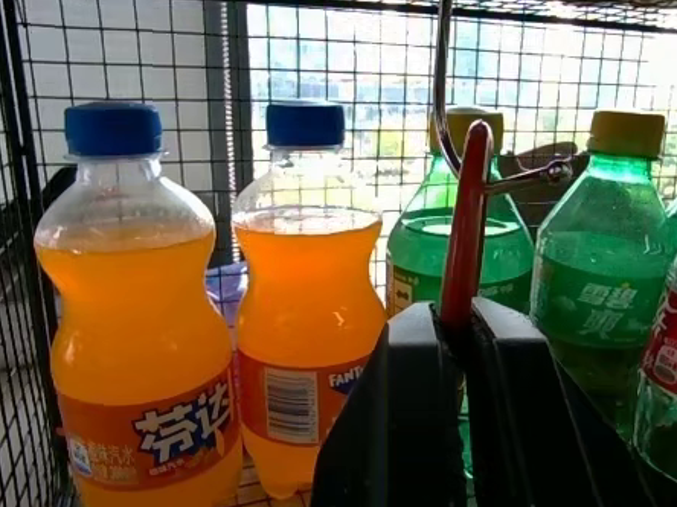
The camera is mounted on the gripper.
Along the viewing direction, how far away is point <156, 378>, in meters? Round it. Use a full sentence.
Measured from the camera, point <156, 378> is 0.21 meters away.
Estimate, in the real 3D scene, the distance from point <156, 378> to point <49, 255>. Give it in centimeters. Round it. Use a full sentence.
The 3D distance between point <156, 378> and point <49, 255> comes to 5 centimeters.
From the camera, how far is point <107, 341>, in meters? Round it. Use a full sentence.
Point <107, 341> appears at a camera distance of 0.21 meters.
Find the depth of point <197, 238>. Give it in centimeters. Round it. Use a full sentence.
From the lens, point <197, 238> is about 22 centimeters away.
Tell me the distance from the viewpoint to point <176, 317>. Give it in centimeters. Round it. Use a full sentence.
The range from the camera to point <176, 317> is 22 centimeters.
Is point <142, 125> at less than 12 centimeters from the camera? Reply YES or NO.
NO
